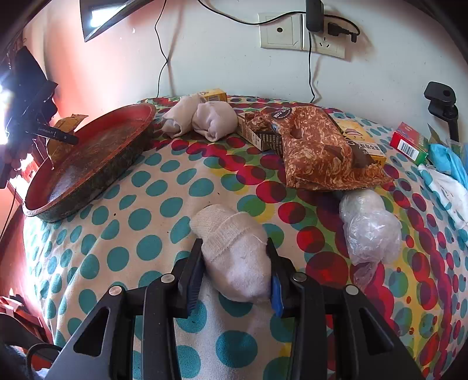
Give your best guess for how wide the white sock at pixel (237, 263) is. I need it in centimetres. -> about 3.6 cm
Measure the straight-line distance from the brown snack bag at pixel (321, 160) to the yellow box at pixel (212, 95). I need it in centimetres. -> about 27.7 cm
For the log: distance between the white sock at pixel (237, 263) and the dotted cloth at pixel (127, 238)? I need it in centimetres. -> about 11.2 cm
